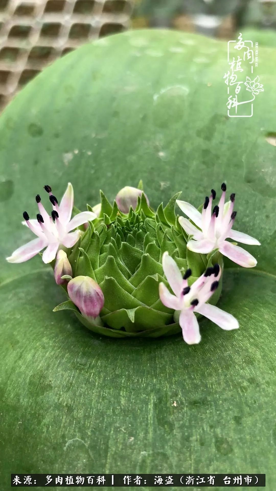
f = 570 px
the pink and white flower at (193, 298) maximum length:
0.8 inches.
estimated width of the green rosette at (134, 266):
1.6 inches.
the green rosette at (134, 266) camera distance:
5.3 inches.
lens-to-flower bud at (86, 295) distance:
5.0 inches.
